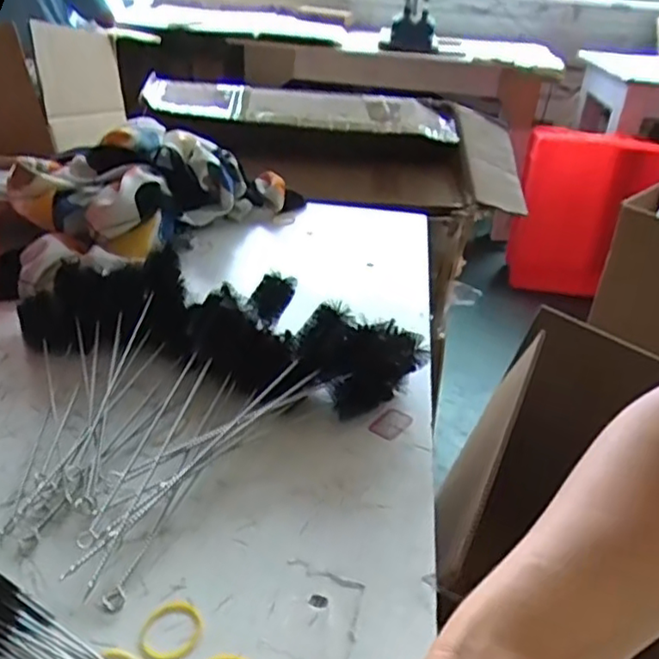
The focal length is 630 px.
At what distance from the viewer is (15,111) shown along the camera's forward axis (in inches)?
43.58

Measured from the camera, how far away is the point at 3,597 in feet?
1.14

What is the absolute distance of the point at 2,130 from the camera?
1125 mm

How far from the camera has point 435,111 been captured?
1.24 metres

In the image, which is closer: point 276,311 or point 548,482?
point 276,311

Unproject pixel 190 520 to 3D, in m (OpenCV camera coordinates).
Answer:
(-0.092, 0.126, 0.421)

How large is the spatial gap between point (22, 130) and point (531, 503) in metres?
1.16

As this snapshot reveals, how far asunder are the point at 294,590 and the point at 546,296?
2.50 m

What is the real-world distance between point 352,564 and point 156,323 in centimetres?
29.4

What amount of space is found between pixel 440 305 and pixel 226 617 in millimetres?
747

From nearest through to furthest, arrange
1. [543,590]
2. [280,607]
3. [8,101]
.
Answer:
1. [543,590]
2. [280,607]
3. [8,101]

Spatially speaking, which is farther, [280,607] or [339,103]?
[339,103]

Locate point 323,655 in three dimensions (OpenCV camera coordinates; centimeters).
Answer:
(-0.3, 17.7, 34.7)

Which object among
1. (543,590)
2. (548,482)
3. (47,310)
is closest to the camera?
(543,590)

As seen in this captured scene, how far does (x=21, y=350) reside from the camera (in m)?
0.57

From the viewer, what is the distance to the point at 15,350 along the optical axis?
576 millimetres

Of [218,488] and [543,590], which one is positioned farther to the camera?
[218,488]

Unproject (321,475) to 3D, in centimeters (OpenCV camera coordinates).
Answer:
(-0.6, 10.5, 45.8)

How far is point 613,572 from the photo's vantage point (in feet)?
0.82

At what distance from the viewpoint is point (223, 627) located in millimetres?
358

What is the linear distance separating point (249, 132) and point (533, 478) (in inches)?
32.84

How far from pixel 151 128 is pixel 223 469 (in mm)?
608

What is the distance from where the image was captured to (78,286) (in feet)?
1.95
